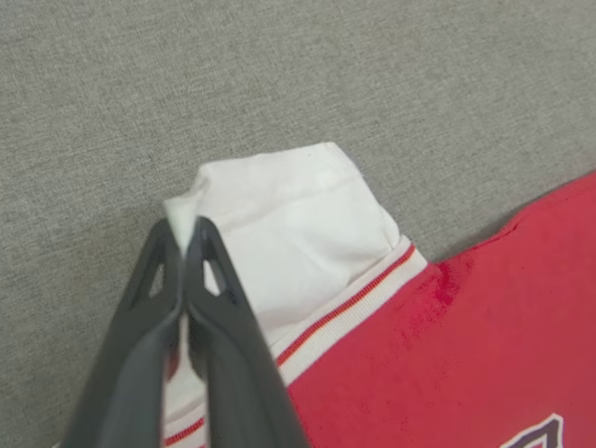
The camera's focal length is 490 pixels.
Pixel x=470, y=164 closer than 11 centimetres to the lens? True or false?
=> false
Can you tell if pixel x=263, y=8 is closer to the camera than pixel x=339, y=300? True or false?
=> false
what depth is pixel x=568, y=85 at
Report lengths in cm. Reply in plain English.
=> 31.7 centimetres from the camera.
Between pixel x=103, y=68 and pixel x=470, y=164, how far is it in cm? Reply in plain English.
=> Looks like 18.3 centimetres.
Tell me how far into the scene pixel x=568, y=213 sits, measured from the camera. Report lengths in cm. Reply in plain English.
=> Depth: 28.3 centimetres.
